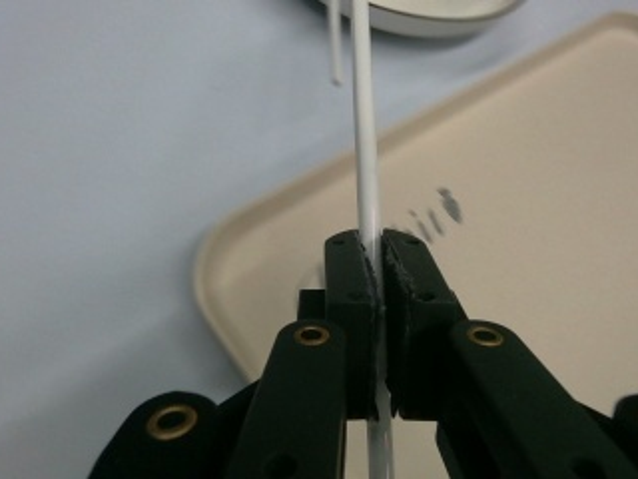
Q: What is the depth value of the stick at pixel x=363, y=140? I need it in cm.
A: 11.4 cm.
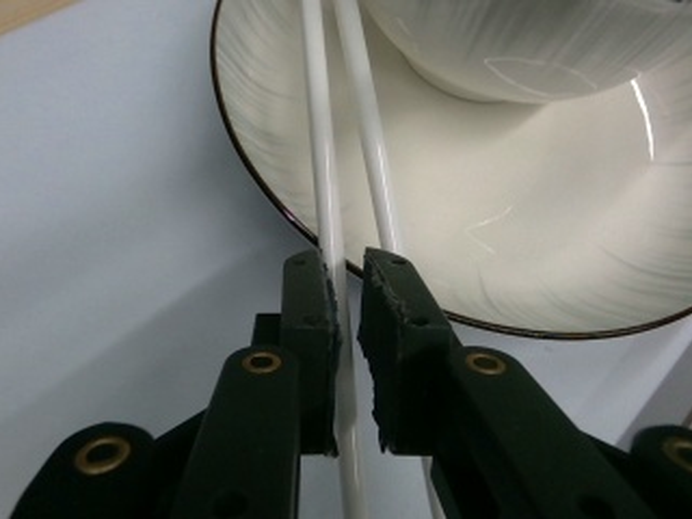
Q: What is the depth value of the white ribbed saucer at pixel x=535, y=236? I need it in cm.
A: 16.2 cm.
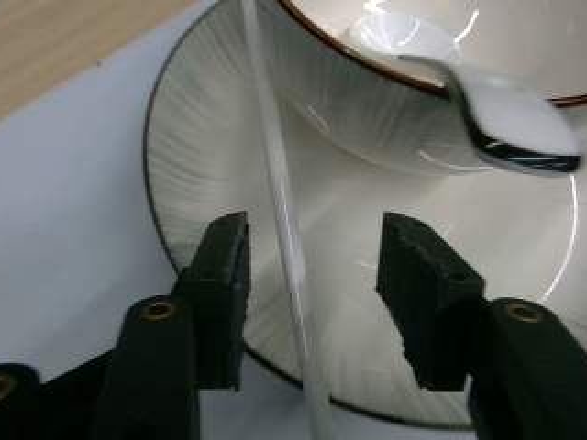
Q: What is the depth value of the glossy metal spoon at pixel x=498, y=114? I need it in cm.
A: 6.3 cm.
